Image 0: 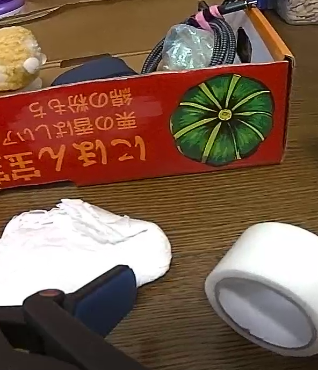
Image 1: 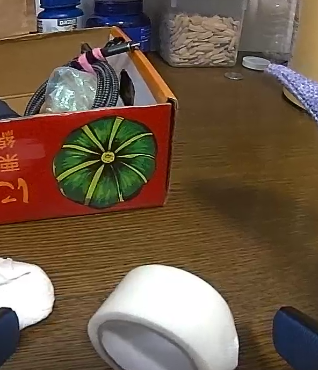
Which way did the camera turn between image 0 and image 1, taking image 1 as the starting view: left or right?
left

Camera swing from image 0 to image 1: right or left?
right

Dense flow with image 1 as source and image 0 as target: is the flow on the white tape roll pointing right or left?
right

